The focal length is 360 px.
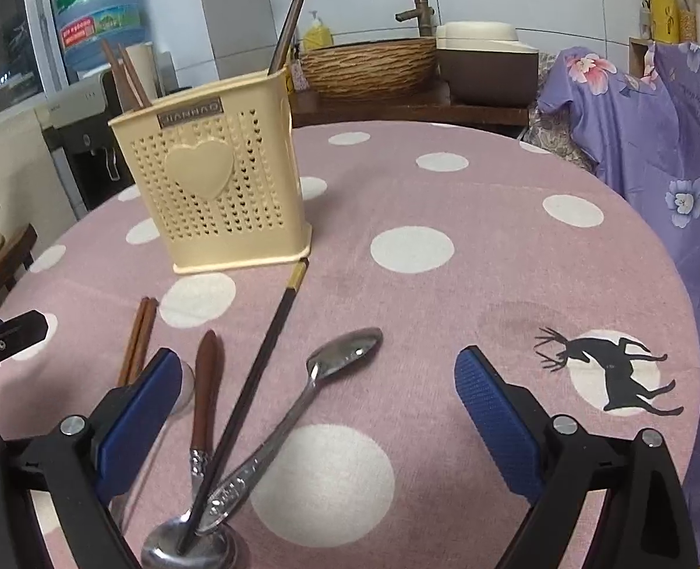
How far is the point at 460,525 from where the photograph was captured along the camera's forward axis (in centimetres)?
13.2

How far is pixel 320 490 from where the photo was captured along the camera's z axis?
0.507 feet

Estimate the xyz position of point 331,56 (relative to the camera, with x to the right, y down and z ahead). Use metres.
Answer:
(-0.034, -0.529, 0.713)

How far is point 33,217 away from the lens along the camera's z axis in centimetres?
74.6

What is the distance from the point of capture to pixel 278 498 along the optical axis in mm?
152

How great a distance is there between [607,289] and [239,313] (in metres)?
0.29

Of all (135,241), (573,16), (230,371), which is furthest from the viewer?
(573,16)

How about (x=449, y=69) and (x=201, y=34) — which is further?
(x=201, y=34)

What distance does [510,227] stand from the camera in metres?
0.31

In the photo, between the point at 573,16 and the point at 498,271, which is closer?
the point at 498,271

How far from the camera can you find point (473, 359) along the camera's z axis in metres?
0.11

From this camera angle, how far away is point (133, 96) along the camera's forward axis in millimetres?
243

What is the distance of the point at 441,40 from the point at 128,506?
85.5 cm

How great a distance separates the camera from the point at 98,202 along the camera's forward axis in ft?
3.01

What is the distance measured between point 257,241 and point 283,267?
32 millimetres

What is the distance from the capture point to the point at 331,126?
0.64 m

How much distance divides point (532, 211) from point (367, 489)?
29.8 cm

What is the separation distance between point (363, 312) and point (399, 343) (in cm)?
3.8

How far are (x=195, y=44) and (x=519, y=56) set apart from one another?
844mm

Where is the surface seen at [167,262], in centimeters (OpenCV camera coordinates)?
(-18.5, -2.0, 33.0)

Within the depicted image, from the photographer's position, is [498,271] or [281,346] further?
[498,271]

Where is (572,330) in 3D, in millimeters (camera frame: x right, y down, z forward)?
(150, 34, 206)

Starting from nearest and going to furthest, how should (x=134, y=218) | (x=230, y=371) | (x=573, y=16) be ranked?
(x=230, y=371) < (x=134, y=218) < (x=573, y=16)
